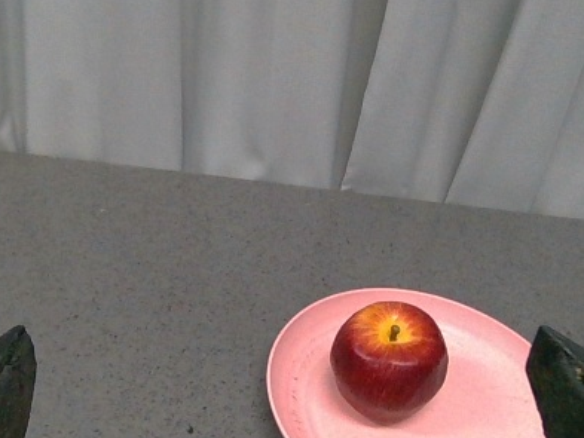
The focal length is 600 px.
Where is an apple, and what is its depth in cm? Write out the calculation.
Position in the image: (388, 351)
Endpoints: (347, 400), (430, 317)
Size in the image = √((430 - 347)² + (400 - 317)²) = 117 px
Real size ≈ 8.3 cm
Distance = focal length × real size / size in the image = 600 × 8.3 / 117 = 42.6 cm
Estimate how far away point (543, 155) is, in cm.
66.0
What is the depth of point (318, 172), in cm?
72.6
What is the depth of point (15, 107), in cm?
77.4
